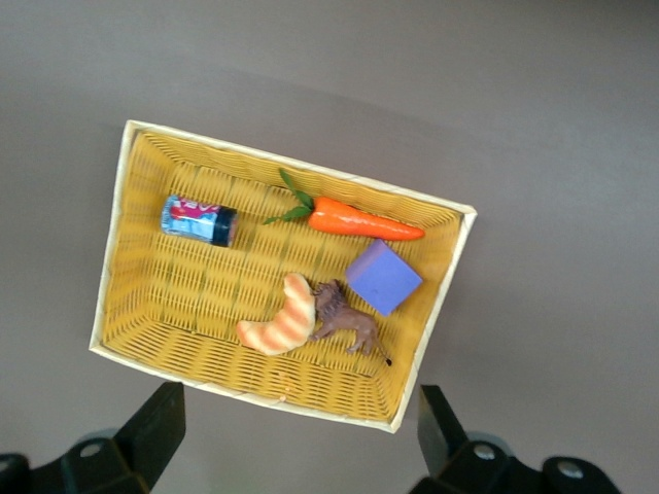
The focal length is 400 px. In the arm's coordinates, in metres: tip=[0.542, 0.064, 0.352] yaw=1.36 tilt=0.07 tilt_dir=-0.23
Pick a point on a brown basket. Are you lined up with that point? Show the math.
Brown basket: at (175, 293)
Where the gripper would land: (321, 245)
Gap right in the picture ≈ -0.190 m
Gap up in the picture ≈ -0.062 m
Picture right, in the arm's axes = (cos(yaw), sin(yaw)) = (cos(1.36), sin(1.36)) = (0.209, 0.978)
Picture up, in the arm's axes = (-sin(yaw), cos(yaw)) = (-0.978, 0.209)
Move = gap right × picture right + gap up × picture up = -0.190 × (0.209, 0.978) + (-0.062) × (-0.978, 0.209) = (0.021, -0.199) m
Target = tip + move = (0.542, 0.064) + (0.021, -0.199) = (0.563, -0.135) m
Distance to move = √(0.021² + (-0.199)²) = 0.200 m
Lined up (within 0.02 m)? 0.200 ≥ 0.02, so no
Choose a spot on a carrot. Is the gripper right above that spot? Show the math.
Carrot: at (331, 216)
Where the gripper would land: (321, 245)
Gap right in the picture ≈ 0.013 m
Gap up in the picture ≈ 0.041 m
Picture right, in the arm's axes = (cos(yaw), sin(yaw)) = (cos(1.36), sin(1.36)) = (0.209, 0.978)
Picture up, in the arm's axes = (-sin(yaw), cos(yaw)) = (-0.978, 0.209)
Move = gap right × picture right + gap up × picture up = 0.013 × (0.209, 0.978) + 0.041 × (-0.978, 0.209) = (-0.037, 0.021) m
Target = tip + move = (0.542, 0.064) + (-0.037, 0.021) = (0.505, 0.085) m
Distance to move = √((-0.037)² + 0.021²) = 0.043 m
Lined up (within 0.02 m)? 0.043 ≥ 0.02, so no
